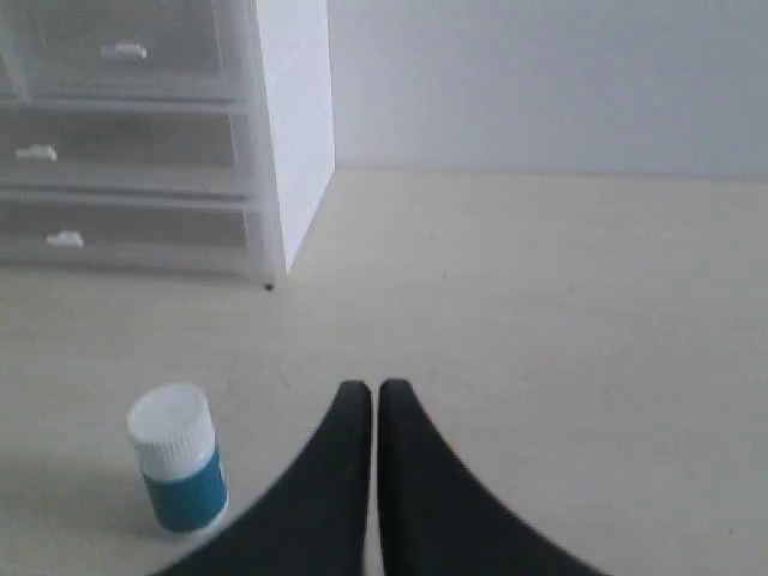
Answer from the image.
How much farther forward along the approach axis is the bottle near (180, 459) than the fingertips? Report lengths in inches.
4.9 inches
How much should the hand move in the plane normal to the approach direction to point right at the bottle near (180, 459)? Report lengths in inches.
left: 3.6 inches, down: 4.3 inches
